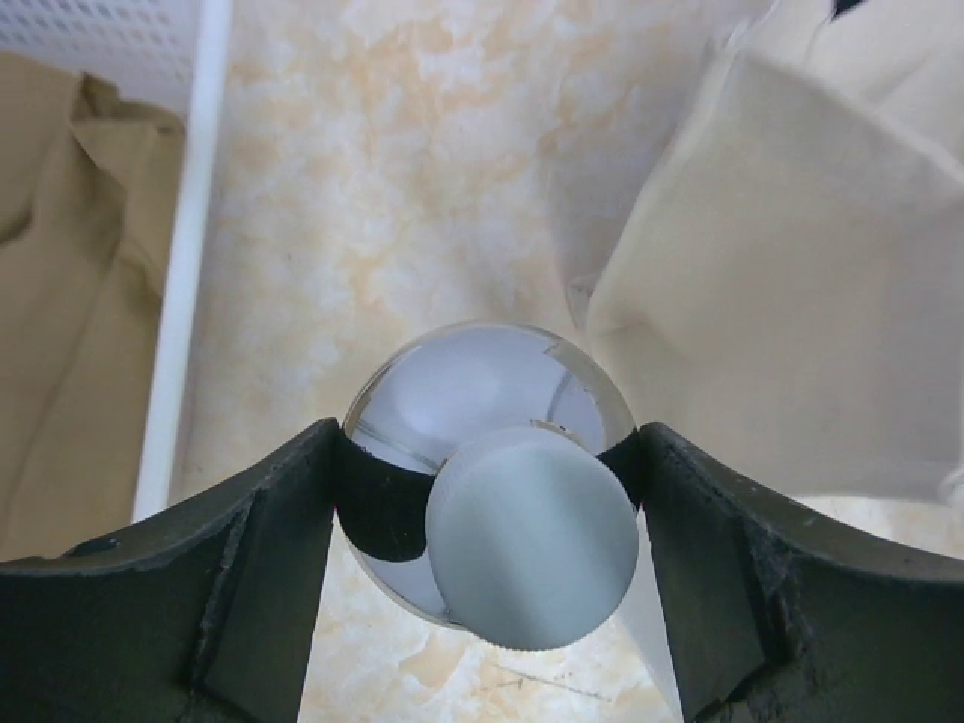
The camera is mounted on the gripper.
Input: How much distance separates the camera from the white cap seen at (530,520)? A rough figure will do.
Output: About 10 centimetres.
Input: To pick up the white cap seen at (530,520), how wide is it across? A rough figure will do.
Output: About 4 centimetres.
